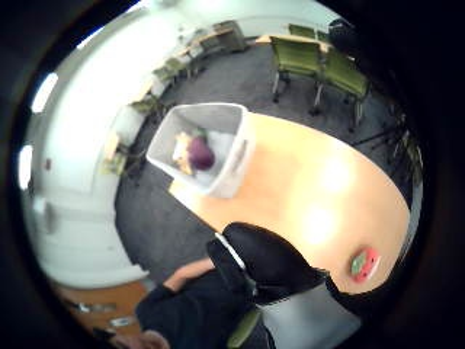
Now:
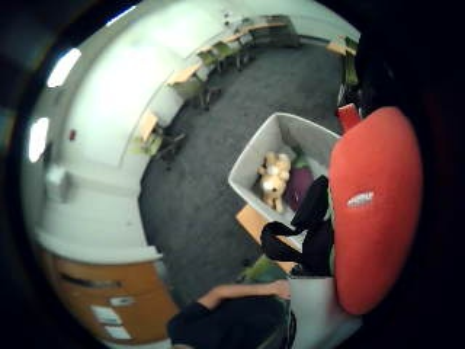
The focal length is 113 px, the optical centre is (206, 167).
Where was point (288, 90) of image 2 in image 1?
[233, 91]
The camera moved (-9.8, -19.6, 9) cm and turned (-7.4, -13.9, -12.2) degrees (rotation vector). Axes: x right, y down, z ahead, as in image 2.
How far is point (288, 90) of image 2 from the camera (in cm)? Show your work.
Same point in image 1: (233, 91)
Lens distortion: too large to triangulate
Depth ~ 121.4 cm
